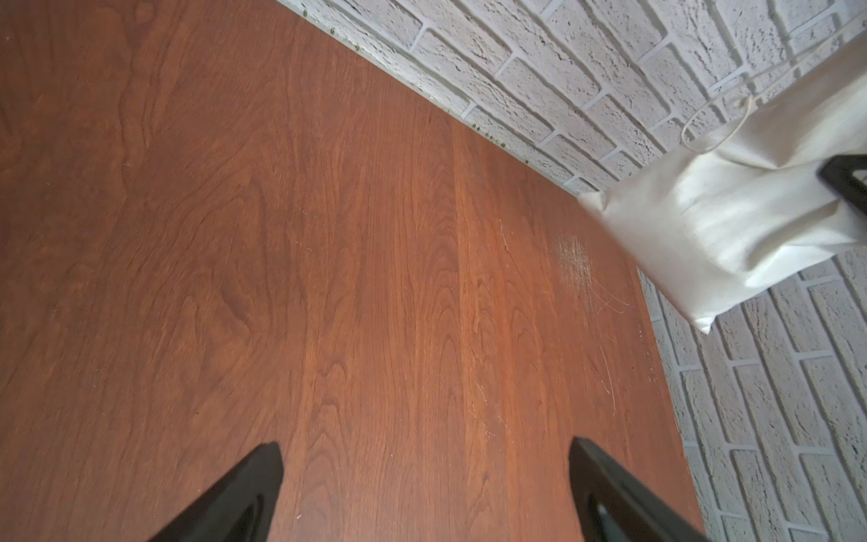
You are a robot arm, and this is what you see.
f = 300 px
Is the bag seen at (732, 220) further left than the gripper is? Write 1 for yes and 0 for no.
0
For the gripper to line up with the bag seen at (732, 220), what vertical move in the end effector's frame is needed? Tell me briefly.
Approximately 0.9 cm up.
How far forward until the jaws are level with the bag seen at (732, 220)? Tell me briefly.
Approx. 20.4 cm.
